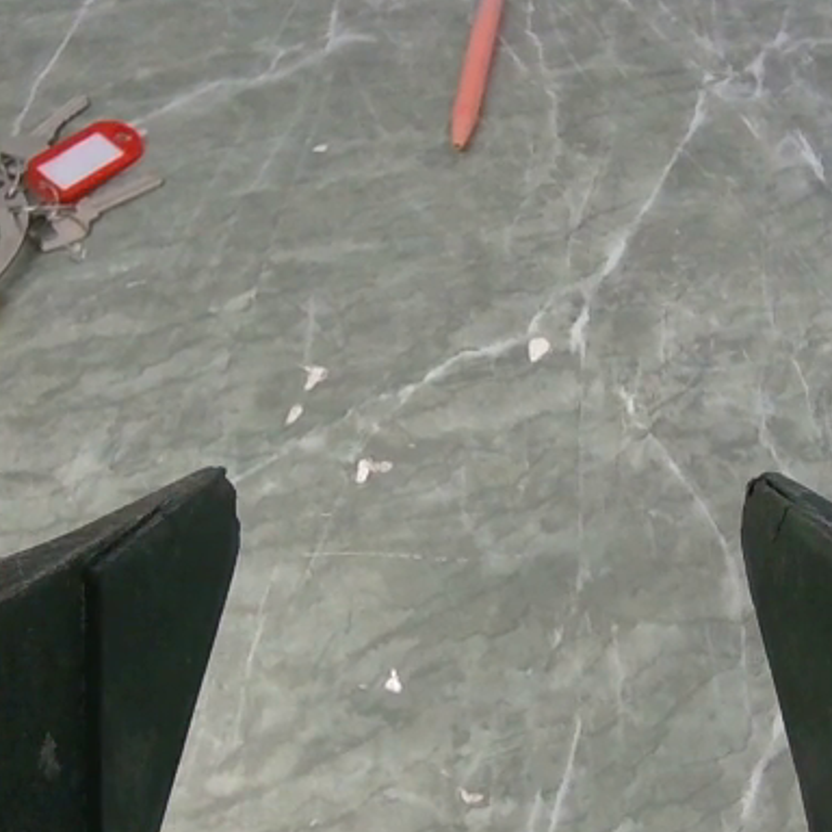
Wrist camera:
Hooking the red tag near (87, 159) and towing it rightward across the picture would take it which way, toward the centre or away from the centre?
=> toward the centre
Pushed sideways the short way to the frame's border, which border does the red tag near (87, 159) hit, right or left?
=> left
